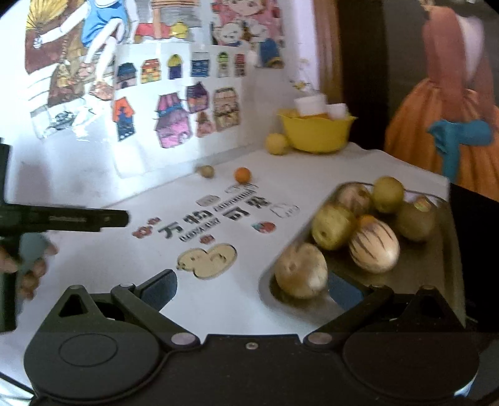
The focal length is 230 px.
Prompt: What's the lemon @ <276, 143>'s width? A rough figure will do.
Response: 61 millimeters

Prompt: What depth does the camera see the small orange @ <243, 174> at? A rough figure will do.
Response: 439 millimeters

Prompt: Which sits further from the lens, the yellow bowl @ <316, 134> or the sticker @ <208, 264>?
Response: The yellow bowl

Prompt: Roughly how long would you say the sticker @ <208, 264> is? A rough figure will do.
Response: 71 millimeters

